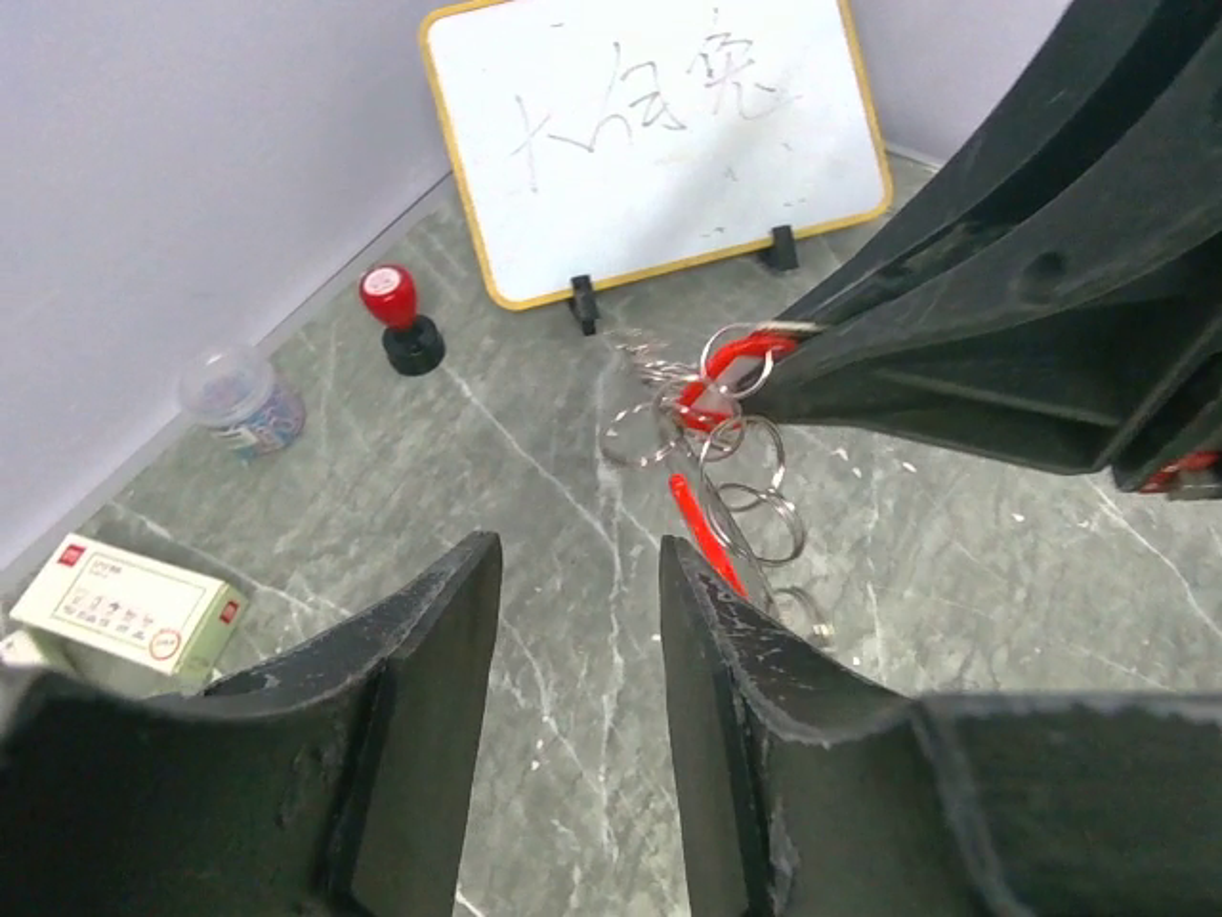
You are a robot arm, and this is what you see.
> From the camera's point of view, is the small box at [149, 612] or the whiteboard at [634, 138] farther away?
the whiteboard
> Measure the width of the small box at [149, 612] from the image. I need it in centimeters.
5.5 centimeters
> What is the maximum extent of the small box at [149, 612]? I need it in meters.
0.116 meters
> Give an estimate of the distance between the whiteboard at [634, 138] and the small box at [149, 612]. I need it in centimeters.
42.8 centimeters
